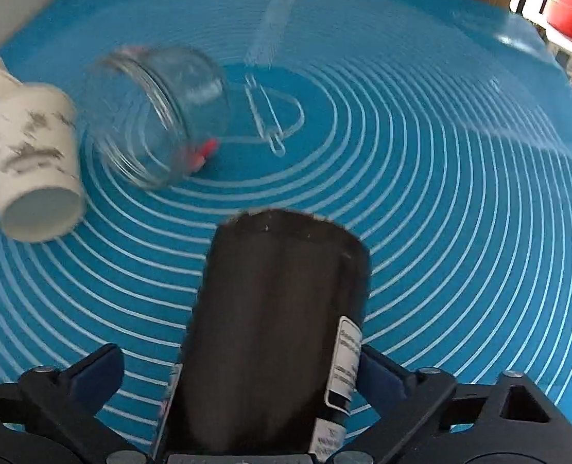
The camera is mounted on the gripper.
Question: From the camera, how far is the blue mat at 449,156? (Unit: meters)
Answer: 0.233

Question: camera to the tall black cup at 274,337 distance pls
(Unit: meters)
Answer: 0.090

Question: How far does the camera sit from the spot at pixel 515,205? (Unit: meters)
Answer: 0.216

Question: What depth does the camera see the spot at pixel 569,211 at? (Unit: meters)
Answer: 0.216

